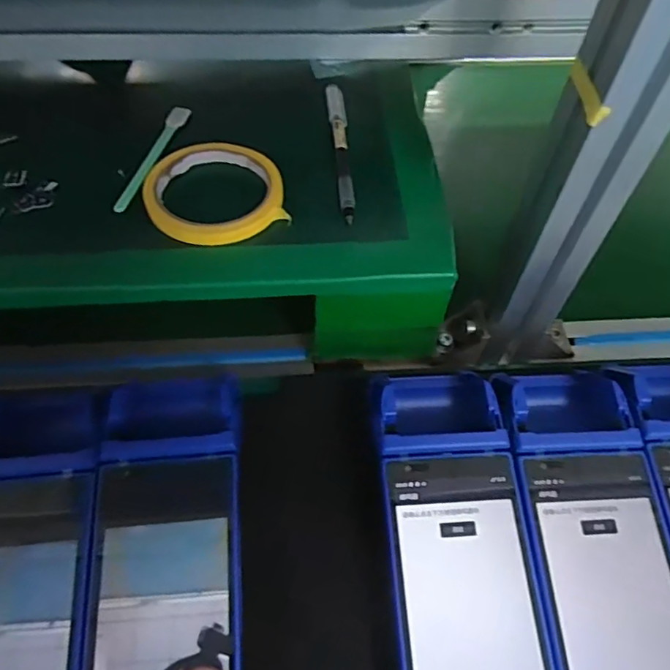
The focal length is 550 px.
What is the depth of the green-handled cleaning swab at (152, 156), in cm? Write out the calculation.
Opposite edges: (184, 107), (115, 212)
Actual span parallel to the image plane ≈ 9.0 cm
Apparent span = √((184 − 115)² + (212 − 107)²) = 126 px
Depth = focal length × actual span / apparent span = 550 × 9.0 / 126 = 39.3 cm
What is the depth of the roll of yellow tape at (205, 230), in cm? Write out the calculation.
Opposite edges: (141, 194), (283, 194)
Actual span parallel to the image plane ≈ 9.5 cm
Apparent span = 283 − 141 = 142 px
Depth = focal length × actual span / apparent span = 550 × 9.5 / 142 = 36.8 cm
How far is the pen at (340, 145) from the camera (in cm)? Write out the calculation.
Opposite edges: (333, 83), (350, 224)
Actual span parallel to the image plane ≈ 10.5 cm
Apparent span = √((350 − 333)² + (224 − 83)²) = 142 px
Depth = focal length × actual span / apparent span = 550 × 10.5 / 142 = 40.7 cm
